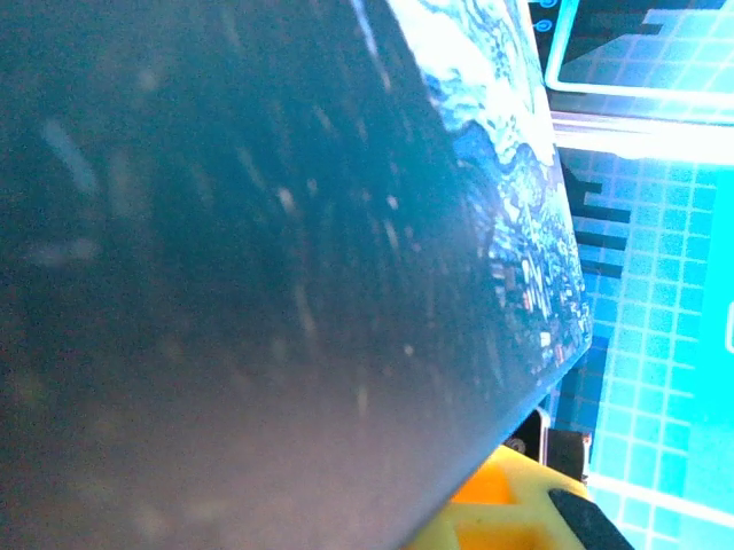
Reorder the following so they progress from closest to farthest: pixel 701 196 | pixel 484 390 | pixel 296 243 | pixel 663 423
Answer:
pixel 296 243 → pixel 484 390 → pixel 663 423 → pixel 701 196

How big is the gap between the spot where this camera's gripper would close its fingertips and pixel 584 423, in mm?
624

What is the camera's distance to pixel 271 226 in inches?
1.83

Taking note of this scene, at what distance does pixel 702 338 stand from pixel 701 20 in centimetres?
39.5

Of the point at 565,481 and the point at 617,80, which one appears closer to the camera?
the point at 565,481

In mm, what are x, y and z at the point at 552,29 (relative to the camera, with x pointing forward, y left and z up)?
(537, -225, 298)

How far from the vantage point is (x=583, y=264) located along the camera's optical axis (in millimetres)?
661

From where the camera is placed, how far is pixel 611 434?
1.975ft

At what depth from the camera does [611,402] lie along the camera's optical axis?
611mm

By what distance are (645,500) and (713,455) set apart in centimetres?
10.4

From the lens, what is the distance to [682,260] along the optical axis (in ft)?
2.07

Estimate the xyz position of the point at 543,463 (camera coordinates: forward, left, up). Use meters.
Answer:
(0.203, -0.081, -0.087)

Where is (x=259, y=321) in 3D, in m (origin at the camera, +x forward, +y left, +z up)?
(0.044, 0.011, -0.005)

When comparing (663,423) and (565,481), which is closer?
(565,481)

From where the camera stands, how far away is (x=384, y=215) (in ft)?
0.20

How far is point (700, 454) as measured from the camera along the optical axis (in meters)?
0.57

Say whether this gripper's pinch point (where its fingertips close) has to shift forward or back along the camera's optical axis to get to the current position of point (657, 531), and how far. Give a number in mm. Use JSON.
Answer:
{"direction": "forward", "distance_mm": 473}

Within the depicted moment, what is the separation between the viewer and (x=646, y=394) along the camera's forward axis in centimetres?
60.3

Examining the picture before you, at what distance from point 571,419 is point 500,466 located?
635 millimetres

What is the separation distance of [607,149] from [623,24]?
0.21 metres

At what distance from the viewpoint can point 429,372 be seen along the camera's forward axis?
61 mm

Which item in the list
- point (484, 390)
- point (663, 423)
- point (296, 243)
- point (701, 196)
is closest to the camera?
point (296, 243)

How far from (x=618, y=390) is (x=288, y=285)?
2.255ft

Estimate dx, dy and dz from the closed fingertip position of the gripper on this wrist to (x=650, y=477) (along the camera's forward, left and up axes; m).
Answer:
(0.487, -0.372, -0.233)

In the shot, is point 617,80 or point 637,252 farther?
point 637,252

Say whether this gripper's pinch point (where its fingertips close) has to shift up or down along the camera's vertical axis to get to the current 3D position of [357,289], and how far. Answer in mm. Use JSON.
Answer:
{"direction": "up", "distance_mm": 32}

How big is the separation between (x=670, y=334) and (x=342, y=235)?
707 millimetres
